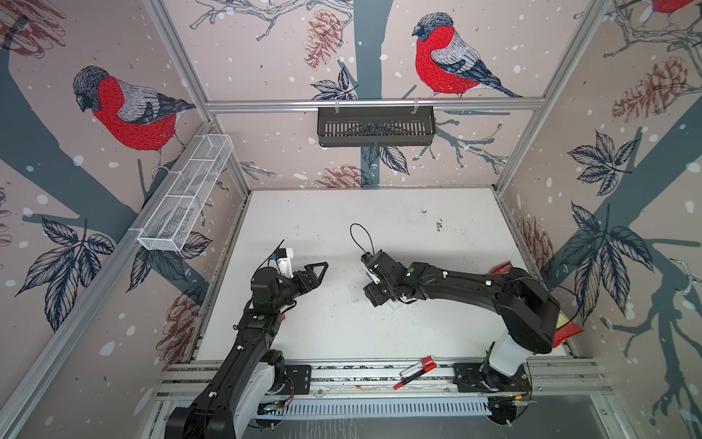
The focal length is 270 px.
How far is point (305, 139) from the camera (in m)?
1.109
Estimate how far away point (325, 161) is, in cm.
119.2
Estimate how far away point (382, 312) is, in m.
0.878
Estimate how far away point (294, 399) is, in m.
0.722
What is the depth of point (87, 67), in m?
0.579
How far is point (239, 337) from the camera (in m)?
0.570
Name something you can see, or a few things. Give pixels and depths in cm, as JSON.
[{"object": "aluminium frame corner post", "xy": [165, 22], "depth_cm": 76.0}, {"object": "aluminium horizontal crossbar", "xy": [211, 107], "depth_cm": 96.4}, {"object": "white wire mesh basket", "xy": [172, 223], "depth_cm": 72.9}]
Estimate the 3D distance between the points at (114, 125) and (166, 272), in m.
0.417
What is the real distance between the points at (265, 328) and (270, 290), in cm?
8.9
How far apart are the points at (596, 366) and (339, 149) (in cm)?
112.0
